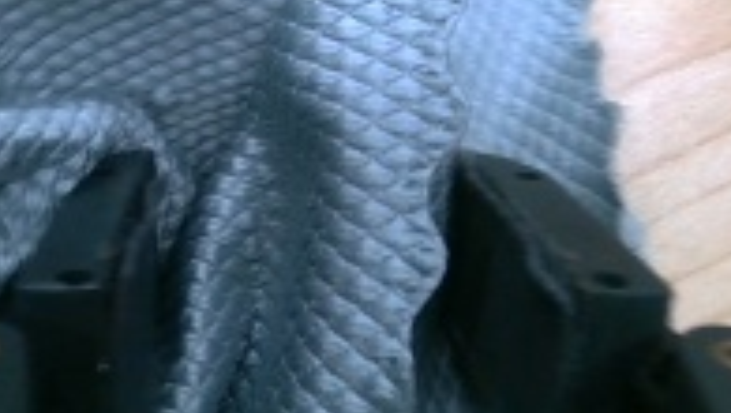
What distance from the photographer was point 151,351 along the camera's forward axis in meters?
0.088

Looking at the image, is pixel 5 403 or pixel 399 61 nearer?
pixel 5 403

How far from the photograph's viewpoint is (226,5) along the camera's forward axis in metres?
0.094

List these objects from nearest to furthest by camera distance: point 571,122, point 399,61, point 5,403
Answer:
point 5,403, point 399,61, point 571,122

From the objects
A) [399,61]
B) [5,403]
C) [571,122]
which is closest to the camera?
[5,403]

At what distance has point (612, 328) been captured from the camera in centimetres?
7.6

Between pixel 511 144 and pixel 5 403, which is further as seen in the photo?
pixel 511 144

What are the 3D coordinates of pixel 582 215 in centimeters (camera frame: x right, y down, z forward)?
(2.2, 0.1, 8.9)

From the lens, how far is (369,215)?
8.8 cm

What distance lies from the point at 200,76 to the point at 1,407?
0.050 m

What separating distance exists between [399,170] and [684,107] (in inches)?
2.61

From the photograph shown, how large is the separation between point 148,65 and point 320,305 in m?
0.036

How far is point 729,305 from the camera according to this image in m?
0.123

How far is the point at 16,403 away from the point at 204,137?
0.156 ft

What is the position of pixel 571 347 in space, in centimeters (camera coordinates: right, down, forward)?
(1.8, 1.2, 7.6)

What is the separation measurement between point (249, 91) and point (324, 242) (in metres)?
0.023

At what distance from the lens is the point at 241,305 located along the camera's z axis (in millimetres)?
94

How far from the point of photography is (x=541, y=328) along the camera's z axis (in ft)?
0.264

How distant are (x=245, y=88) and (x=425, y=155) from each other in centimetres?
2.4

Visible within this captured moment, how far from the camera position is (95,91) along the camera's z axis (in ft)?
0.307

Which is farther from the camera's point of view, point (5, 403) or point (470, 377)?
point (470, 377)

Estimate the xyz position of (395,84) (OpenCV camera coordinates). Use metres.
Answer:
(0.003, -0.014, 0.092)

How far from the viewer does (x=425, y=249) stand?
88mm
